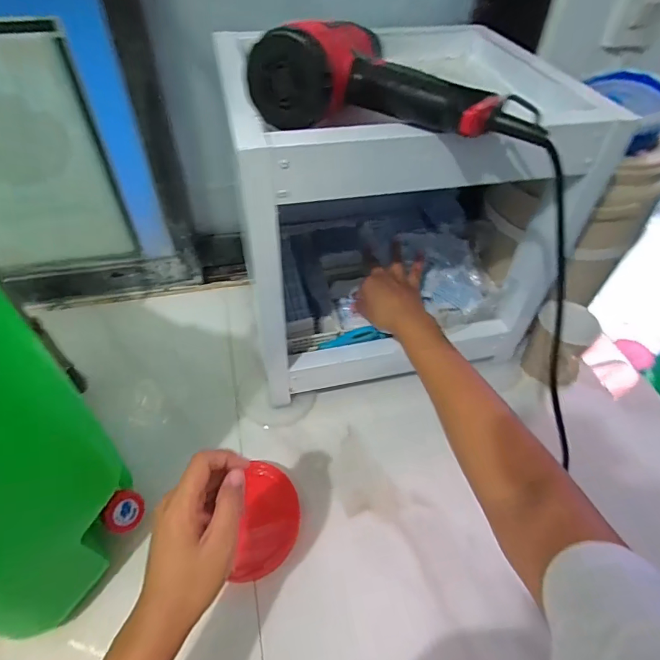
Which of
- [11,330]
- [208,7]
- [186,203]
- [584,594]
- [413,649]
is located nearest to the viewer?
[584,594]

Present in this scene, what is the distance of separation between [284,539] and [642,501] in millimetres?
465

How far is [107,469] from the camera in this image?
39.5 cm

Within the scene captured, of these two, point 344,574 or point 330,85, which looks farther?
point 344,574

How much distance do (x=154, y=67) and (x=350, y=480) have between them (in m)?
0.564

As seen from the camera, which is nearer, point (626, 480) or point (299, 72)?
point (299, 72)

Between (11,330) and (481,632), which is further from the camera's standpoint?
(481,632)

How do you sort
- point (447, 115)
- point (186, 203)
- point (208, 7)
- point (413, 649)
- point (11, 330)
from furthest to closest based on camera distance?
point (186, 203) → point (208, 7) → point (413, 649) → point (447, 115) → point (11, 330)

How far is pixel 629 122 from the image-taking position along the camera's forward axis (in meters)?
0.378

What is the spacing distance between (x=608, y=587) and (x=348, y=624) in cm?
29.6

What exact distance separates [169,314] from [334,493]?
1.232 feet

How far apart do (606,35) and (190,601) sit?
776mm

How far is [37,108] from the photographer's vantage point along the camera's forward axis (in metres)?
0.514

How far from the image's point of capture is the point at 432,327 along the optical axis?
45.9cm

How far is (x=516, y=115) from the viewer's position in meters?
0.316

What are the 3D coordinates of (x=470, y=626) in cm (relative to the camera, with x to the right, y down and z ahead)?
(13.9, 29.2, 42.6)

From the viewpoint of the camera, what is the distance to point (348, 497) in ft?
1.677

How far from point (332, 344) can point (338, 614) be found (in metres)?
0.297

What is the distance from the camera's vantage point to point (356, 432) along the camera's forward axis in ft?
1.853

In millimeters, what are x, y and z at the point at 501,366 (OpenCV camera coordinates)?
(247, 52, 621)

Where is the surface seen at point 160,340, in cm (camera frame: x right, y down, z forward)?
(-25.8, 1.7, 65.8)

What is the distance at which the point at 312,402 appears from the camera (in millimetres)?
578

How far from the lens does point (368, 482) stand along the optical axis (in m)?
0.526
